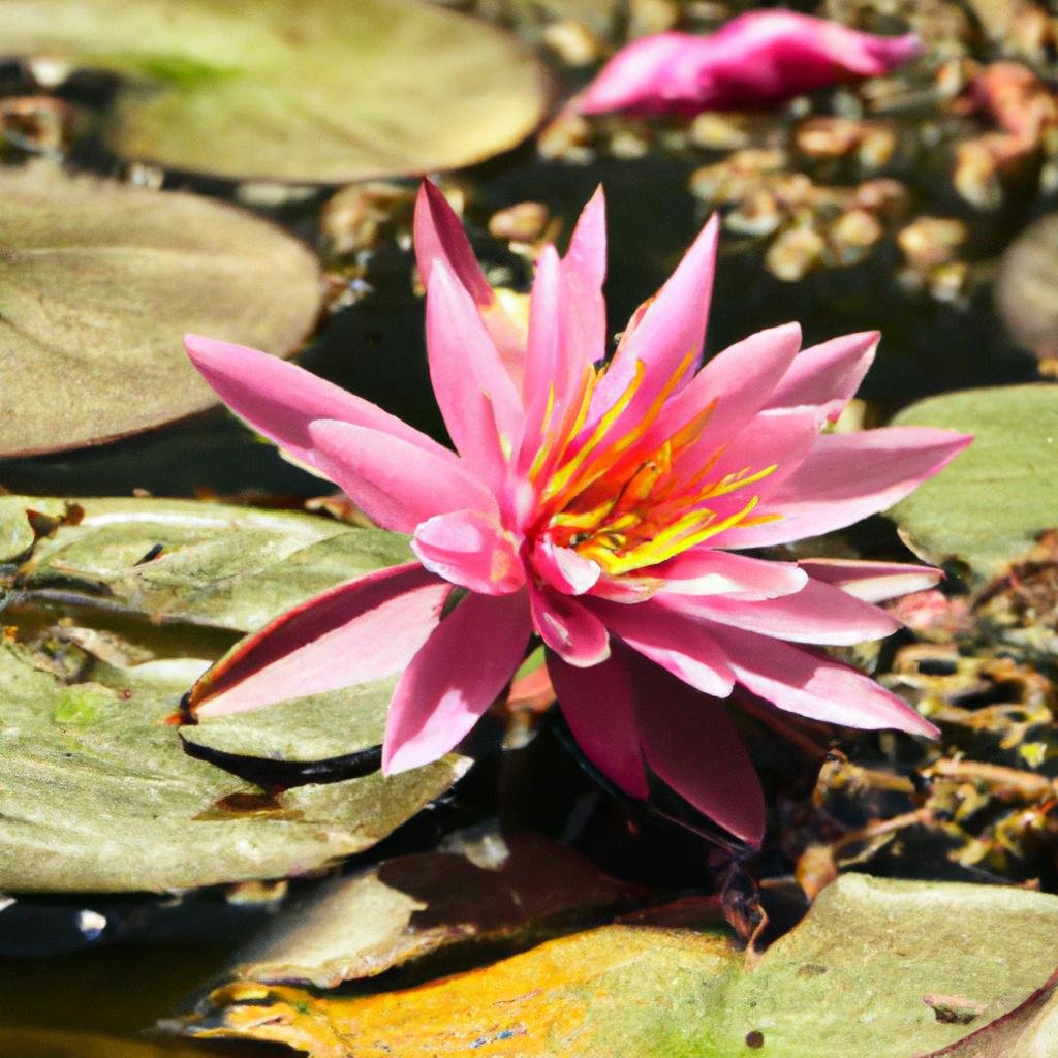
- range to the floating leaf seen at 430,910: 26.1 cm.
